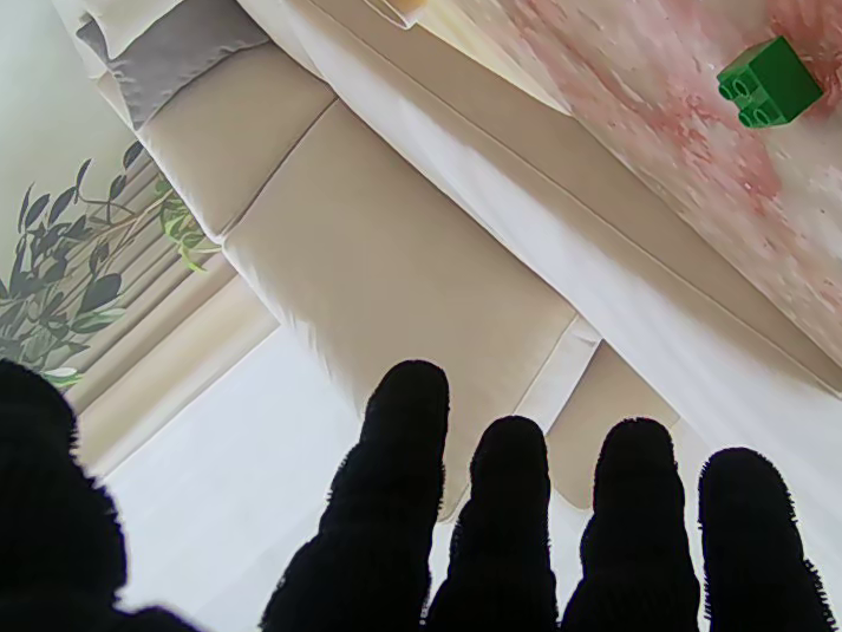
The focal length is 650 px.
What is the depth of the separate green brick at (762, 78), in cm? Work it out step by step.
Real span ≈ 3.5 cm
Opposite edges: (743, 52), (792, 120)
Apparent span = √((792 − 743)² + (120 − 52)²) = 84 px
Distance from the camera = focal length × real span / apparent span = 650 × 3.5 / 84 = 27.1 cm
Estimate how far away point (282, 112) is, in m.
0.72
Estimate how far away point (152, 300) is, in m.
0.69
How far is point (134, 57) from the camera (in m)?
0.81
